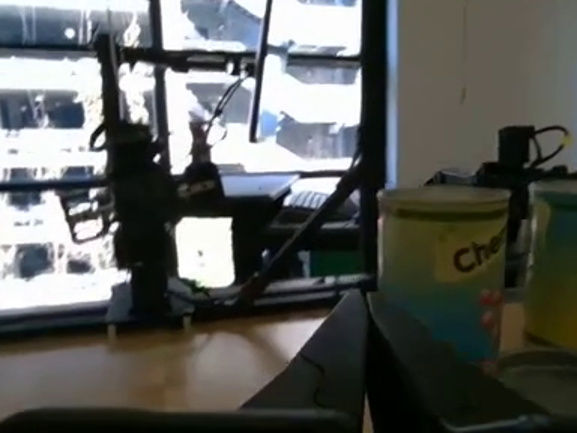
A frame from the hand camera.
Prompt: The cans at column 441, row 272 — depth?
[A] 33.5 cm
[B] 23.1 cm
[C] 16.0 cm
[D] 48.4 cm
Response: [B] 23.1 cm

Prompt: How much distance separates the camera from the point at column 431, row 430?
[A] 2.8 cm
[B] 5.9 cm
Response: [B] 5.9 cm

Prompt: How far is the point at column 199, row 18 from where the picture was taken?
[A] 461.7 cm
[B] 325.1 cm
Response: [B] 325.1 cm

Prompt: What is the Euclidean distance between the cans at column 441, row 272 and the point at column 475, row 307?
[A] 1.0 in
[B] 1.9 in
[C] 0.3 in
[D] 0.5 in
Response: [A] 1.0 in

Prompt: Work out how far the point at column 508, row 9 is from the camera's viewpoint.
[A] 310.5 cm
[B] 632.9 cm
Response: [A] 310.5 cm

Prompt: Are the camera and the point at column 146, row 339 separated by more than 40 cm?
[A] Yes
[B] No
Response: [A] Yes

